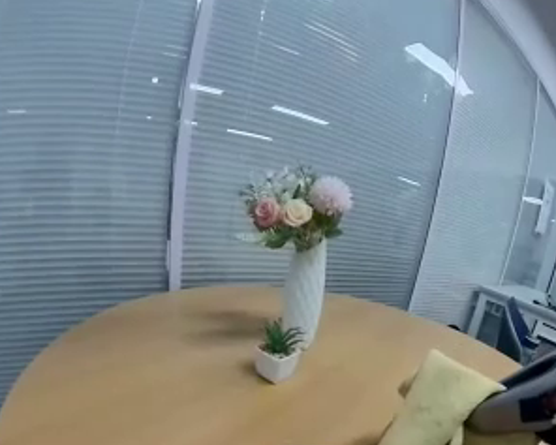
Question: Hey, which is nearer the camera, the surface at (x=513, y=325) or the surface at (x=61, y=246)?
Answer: The surface at (x=61, y=246).

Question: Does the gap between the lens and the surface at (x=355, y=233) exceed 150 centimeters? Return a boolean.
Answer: False

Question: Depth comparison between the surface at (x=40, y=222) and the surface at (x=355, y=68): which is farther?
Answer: The surface at (x=355, y=68).

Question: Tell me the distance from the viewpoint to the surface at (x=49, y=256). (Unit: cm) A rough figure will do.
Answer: About 63 centimeters.

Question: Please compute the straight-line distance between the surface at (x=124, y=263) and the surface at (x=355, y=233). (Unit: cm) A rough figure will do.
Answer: About 78 centimeters.

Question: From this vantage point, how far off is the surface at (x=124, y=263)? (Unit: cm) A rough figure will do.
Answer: About 73 centimeters.

